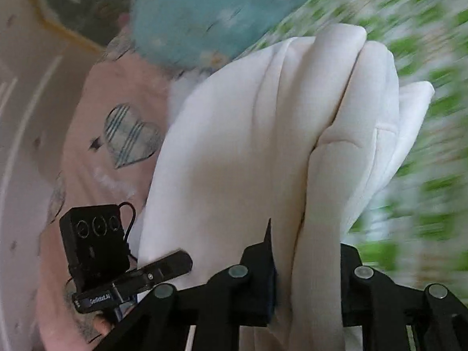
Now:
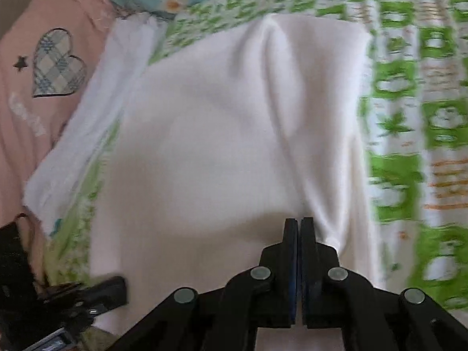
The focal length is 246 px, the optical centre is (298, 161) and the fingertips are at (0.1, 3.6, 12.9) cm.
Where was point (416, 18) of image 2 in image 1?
[420, 60]
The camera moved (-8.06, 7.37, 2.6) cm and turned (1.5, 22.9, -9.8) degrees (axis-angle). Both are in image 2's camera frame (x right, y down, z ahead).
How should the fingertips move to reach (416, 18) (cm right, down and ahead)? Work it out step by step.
Same point in image 1: (420, 60)
Lens distortion: too large to triangulate
Estimated depth ≈ 20.2 cm
Right of the camera ≈ 12.2 cm
Down from the camera ≈ -14.8 cm
From the fingertips = (right, down, depth) - fingertips = (12.2, -14.8, 20.2) - (0.1, 3.6, 12.9) = (12.1, -18.4, 7.3) cm
Would the fingertips close on that exact spot? no
